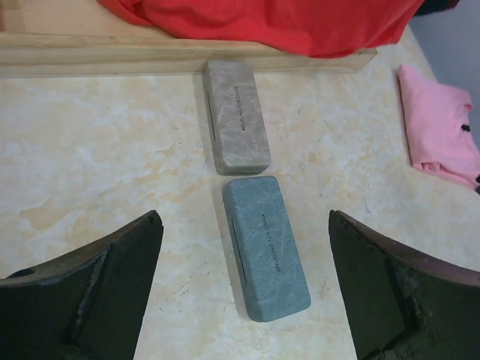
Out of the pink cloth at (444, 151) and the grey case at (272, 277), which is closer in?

grey case

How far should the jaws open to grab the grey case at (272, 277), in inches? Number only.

2.8

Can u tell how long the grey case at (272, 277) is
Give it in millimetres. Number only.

157

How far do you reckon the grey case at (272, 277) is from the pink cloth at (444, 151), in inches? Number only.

17.2

